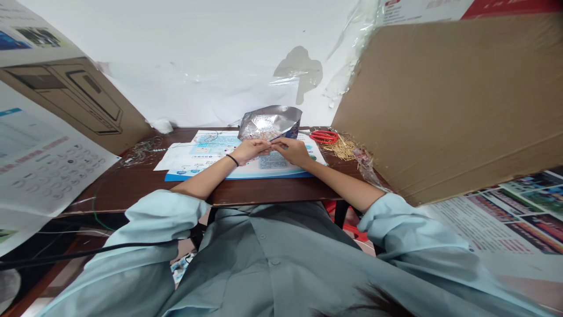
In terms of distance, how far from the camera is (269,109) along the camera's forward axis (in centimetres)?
49.6

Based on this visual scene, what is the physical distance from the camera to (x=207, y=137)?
1.605ft

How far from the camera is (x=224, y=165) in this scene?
0.328 m

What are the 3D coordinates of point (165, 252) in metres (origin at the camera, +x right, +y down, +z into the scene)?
(-0.168, 0.183, 0.207)

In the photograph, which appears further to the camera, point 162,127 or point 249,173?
point 162,127

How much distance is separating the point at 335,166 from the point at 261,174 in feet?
0.699

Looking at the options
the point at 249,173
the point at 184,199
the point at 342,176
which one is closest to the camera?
the point at 184,199

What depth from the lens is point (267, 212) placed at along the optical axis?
0.409 meters

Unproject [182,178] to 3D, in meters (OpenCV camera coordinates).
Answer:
(-0.245, 0.064, 0.353)

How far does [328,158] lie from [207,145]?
0.392 m

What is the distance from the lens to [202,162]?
0.400 meters

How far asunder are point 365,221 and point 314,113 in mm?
475

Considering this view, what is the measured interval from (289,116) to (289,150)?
0.249m

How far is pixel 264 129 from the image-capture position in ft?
1.684

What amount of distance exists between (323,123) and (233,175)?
1.464 ft

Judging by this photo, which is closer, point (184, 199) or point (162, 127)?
point (184, 199)

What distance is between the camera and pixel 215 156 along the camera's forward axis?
419mm

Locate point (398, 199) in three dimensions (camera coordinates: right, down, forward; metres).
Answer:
(0.230, 0.103, 0.271)

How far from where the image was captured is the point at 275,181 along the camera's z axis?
35.4cm

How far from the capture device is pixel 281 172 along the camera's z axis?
0.371m

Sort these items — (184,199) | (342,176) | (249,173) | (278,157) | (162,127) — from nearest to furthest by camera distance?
(184,199)
(342,176)
(249,173)
(278,157)
(162,127)

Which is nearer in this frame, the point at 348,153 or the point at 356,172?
the point at 356,172

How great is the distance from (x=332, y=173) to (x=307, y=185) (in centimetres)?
7.3
